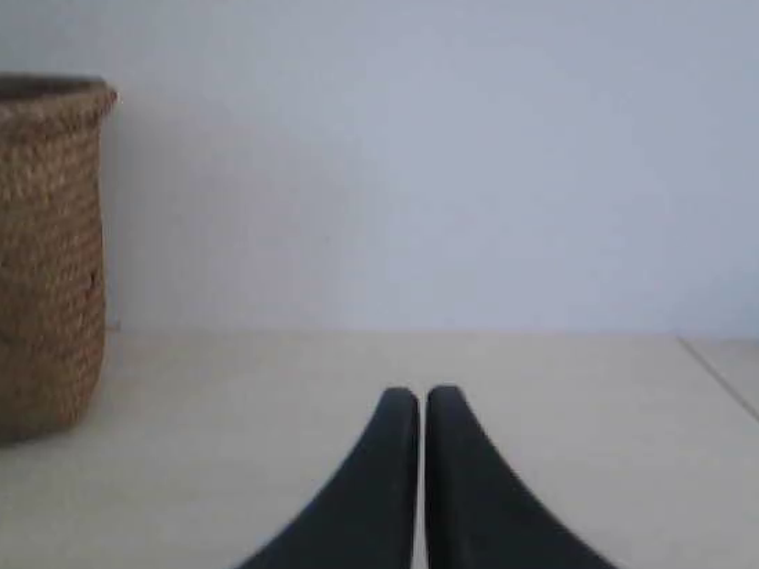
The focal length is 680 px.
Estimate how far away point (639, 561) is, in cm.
42.0
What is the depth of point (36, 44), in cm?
57.6
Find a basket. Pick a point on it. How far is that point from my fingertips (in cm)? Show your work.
Where the fingertips would meet: at (427, 430), depth ≈ 12.0 cm
Basket: at (44, 253), depth ≈ 47.2 cm
Forward = object depth - fingertip depth = 47.2 - 12.0 = 35.2 cm
Right of the fingertips ≈ -26.4 cm
Down from the fingertips ≈ -2.9 cm
Distance = √(forward² + right² + down²) = √(35.2² + (-26.4)² + (-2.9)²) = 44.1 cm
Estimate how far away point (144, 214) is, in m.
0.636
